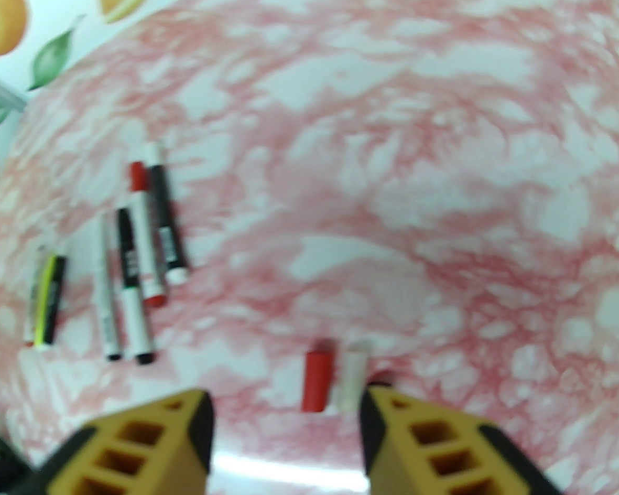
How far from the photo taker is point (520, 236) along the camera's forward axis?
0.618 ft

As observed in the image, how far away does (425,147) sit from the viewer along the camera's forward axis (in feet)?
0.733

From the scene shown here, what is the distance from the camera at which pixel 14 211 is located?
42.0 centimetres

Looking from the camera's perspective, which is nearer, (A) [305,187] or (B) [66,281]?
(A) [305,187]

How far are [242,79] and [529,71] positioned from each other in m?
0.257

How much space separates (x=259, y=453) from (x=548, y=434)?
19.5cm

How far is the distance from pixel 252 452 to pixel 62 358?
0.247m

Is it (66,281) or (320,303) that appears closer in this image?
(320,303)

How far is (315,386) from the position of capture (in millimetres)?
196

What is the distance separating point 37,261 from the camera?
333 millimetres

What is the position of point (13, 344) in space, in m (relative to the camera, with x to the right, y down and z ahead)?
(-0.418, 0.145, 0.340)

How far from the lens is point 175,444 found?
2.38 inches

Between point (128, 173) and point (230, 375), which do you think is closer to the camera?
point (230, 375)

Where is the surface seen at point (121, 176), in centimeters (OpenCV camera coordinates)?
(-19.4, -7.3, 32.0)

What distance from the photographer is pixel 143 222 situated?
0.272 metres

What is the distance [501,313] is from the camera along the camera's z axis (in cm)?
18.3

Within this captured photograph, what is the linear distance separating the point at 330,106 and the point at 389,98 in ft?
0.153

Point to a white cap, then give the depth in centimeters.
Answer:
(355,373), 19.3 centimeters
